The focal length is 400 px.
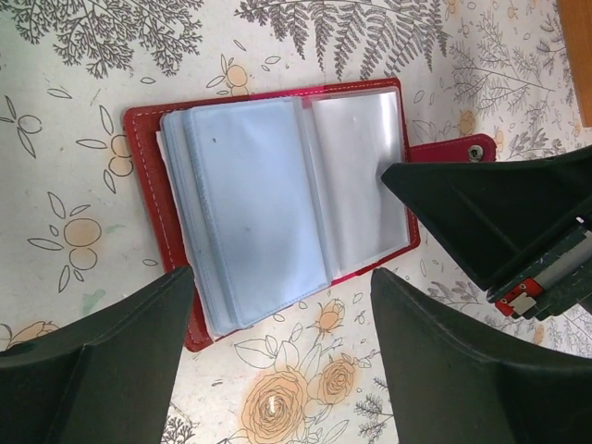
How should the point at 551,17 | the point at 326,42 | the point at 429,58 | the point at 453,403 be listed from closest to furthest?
1. the point at 453,403
2. the point at 326,42
3. the point at 429,58
4. the point at 551,17

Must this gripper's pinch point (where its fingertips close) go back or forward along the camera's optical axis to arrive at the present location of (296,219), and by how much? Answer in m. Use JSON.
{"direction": "forward", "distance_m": 0.040}

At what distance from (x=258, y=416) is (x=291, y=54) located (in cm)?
18.2

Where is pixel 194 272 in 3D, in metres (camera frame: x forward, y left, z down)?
(0.165, 0.042, 0.021)

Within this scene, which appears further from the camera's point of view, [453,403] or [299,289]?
[299,289]

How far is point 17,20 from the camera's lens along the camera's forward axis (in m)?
0.133

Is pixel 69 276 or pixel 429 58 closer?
pixel 69 276

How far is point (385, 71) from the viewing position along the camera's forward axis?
0.775ft

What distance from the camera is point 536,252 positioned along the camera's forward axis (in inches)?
6.96

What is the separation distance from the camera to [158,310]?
110 mm

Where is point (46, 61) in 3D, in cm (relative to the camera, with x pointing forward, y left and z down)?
(13.8, 8.8, -5.7)

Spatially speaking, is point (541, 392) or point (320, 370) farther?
point (320, 370)

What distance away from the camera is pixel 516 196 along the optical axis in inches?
7.42

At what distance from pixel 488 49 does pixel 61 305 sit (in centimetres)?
32.0

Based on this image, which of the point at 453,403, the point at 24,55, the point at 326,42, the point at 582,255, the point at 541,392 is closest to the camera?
the point at 541,392

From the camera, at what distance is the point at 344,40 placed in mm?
217

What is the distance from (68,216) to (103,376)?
8.9 cm

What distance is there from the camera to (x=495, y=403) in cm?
6.3

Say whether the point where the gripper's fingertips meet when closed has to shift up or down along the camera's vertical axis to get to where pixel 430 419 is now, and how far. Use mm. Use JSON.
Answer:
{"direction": "down", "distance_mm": 25}

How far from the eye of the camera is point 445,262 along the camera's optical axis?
280 millimetres

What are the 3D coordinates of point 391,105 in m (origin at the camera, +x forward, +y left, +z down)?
(0.229, -0.055, -0.066)

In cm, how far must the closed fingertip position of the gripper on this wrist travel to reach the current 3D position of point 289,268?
3.8

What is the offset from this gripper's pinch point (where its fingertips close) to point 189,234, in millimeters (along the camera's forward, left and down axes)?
(13, 39, -15)

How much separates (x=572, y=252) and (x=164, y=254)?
0.549 feet

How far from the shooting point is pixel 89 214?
0.488 feet

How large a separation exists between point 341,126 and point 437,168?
54 millimetres

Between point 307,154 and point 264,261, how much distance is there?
0.057 metres
